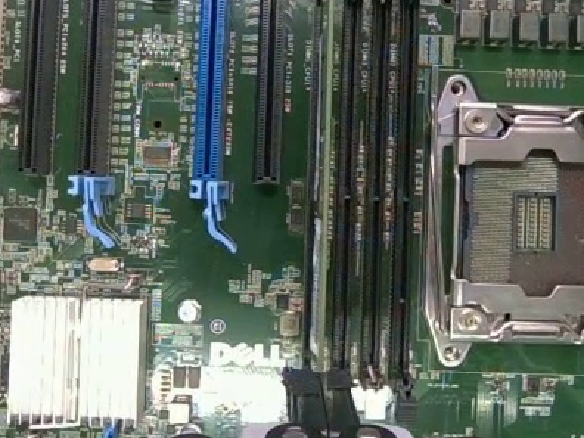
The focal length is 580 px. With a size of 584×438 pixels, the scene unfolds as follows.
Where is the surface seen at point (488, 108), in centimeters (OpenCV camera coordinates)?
(7.0, -3.9, 20.3)

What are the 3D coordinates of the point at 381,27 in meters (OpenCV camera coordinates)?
(0.032, -0.069, 0.204)

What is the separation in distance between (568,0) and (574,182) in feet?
0.219

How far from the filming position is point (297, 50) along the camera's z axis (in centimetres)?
20.6

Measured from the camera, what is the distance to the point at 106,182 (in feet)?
0.658

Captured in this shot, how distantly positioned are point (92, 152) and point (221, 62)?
0.177 ft

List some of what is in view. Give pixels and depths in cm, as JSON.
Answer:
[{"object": "processor socket", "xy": [534, 204], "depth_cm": 20.6}, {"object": "motherboard", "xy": [188, 328], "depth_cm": 21.0}]

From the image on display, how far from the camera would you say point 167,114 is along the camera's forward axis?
206 mm

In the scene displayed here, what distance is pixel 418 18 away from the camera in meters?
0.203

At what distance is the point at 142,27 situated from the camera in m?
0.205

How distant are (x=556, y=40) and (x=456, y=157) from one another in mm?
55

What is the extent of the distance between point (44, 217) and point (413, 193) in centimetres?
13.2

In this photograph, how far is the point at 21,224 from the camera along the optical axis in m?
0.208

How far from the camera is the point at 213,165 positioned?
0.198 meters

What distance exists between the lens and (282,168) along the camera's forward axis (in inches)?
8.18
